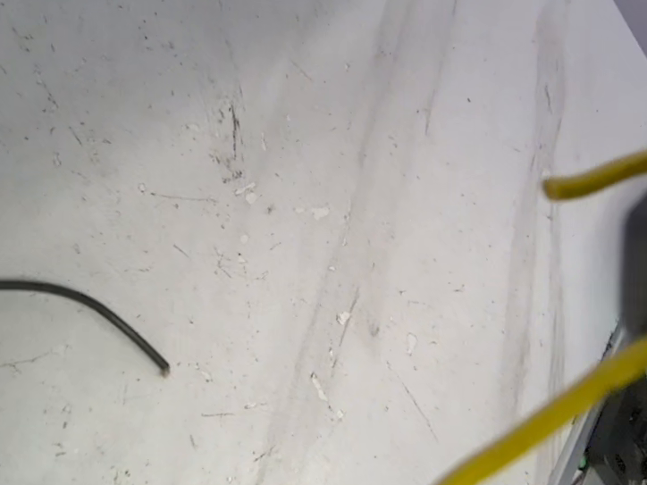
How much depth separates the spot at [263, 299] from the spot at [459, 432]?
0.041 meters

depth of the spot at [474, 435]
0.297 meters

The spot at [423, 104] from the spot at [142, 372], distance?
0.212 meters

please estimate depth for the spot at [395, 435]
0.269 meters

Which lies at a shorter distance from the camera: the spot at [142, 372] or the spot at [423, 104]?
The spot at [142, 372]

